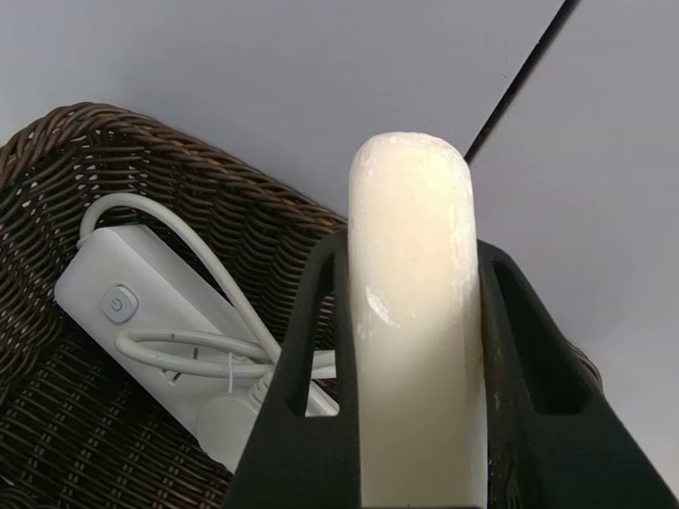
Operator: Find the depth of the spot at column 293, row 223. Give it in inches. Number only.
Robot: 10.5
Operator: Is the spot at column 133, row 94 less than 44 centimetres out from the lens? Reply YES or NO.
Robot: YES.
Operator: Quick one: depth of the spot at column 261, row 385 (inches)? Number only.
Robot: 9.3
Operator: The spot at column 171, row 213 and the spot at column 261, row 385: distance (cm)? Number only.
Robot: 9.8
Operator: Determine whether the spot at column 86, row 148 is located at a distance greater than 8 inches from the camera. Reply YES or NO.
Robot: YES.
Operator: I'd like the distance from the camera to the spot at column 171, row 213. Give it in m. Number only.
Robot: 0.271
